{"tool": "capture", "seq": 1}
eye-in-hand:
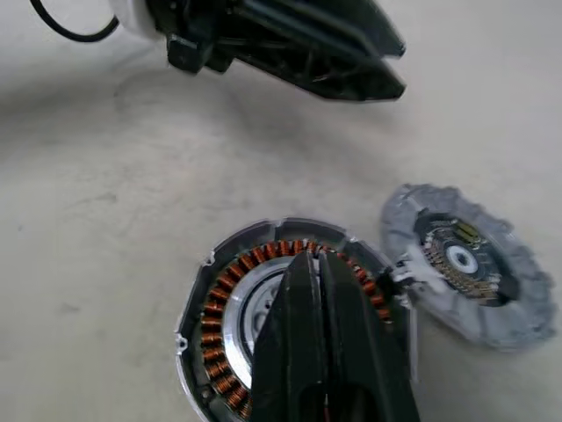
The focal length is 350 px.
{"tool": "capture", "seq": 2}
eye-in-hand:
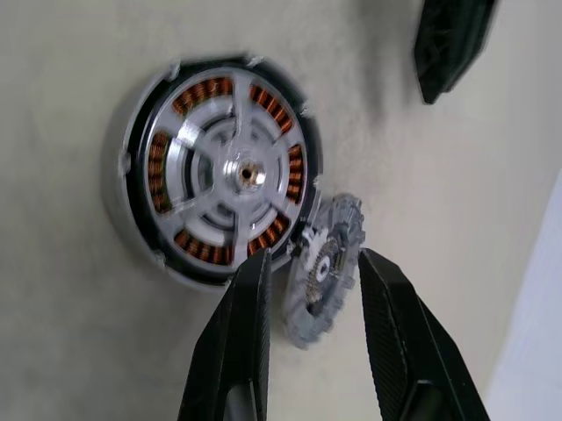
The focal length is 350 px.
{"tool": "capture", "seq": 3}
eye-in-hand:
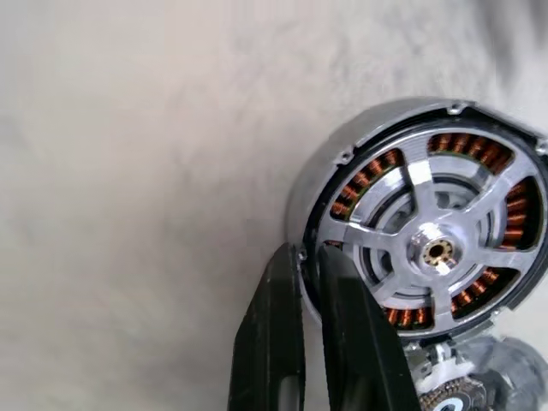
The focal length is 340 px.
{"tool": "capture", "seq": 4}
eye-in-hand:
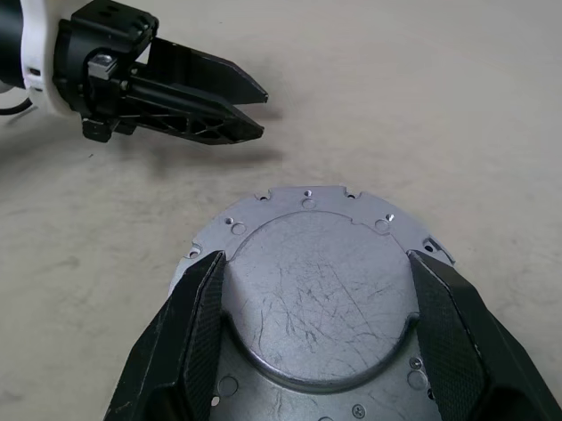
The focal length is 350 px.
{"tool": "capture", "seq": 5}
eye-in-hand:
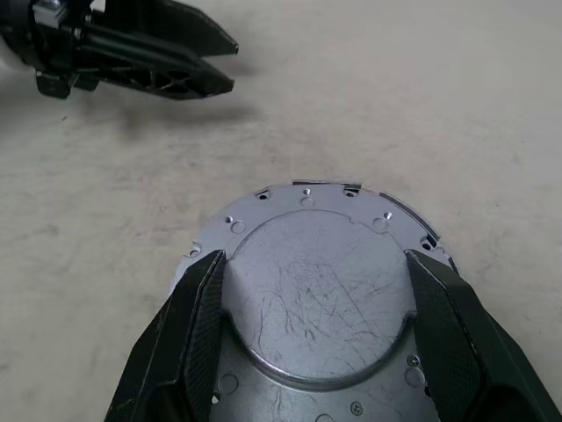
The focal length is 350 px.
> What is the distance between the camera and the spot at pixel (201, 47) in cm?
20.3
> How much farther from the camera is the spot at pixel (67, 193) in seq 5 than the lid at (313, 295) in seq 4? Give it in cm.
8.9
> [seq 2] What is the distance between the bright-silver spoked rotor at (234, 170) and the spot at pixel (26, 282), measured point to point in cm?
6.7
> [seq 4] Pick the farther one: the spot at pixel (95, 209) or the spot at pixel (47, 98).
spot at pixel (95, 209)
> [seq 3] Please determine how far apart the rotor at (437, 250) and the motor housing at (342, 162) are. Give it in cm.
4.0
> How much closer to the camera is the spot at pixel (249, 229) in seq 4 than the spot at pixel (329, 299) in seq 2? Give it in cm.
4.3
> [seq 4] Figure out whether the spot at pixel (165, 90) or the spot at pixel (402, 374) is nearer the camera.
spot at pixel (402, 374)
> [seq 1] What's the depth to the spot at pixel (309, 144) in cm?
22.0
